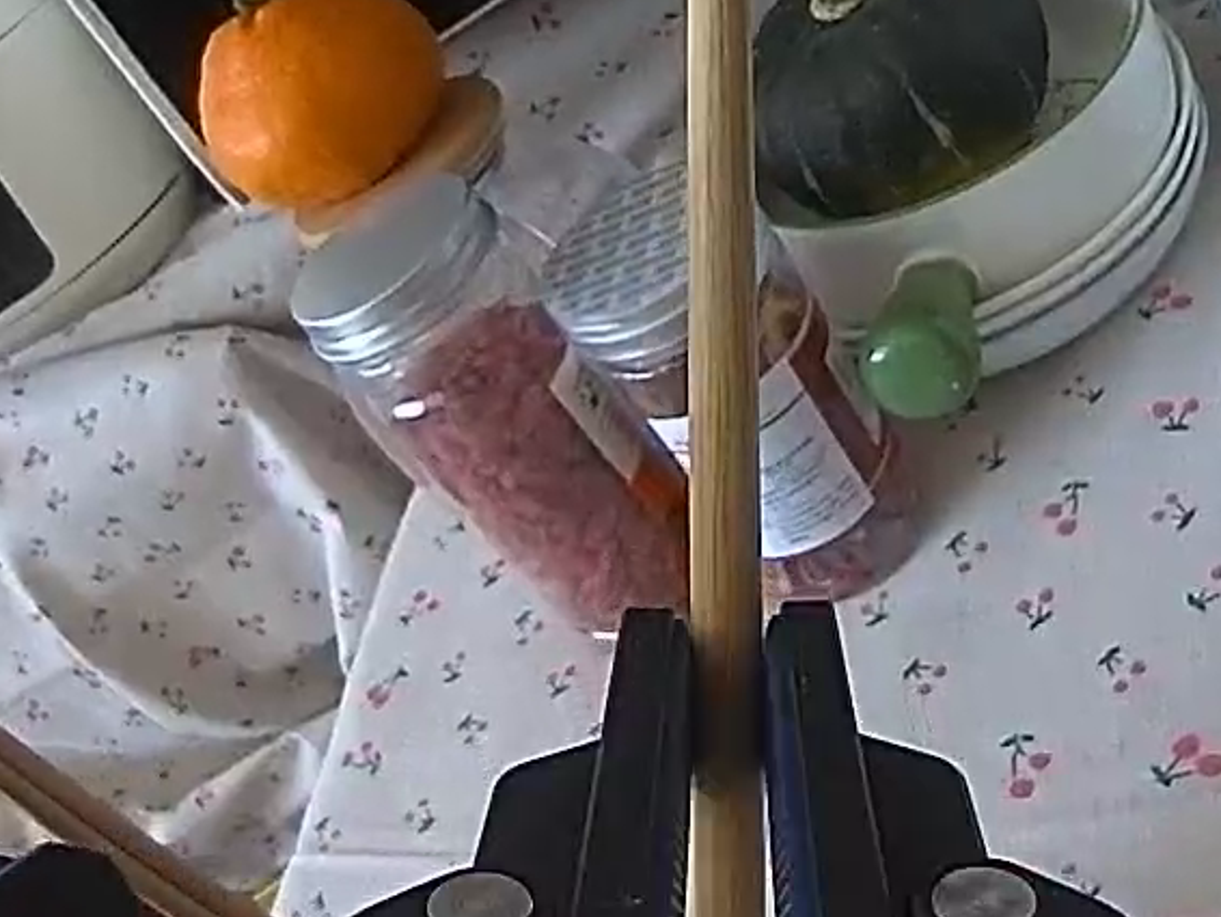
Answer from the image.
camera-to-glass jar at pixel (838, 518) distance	13.8 inches.
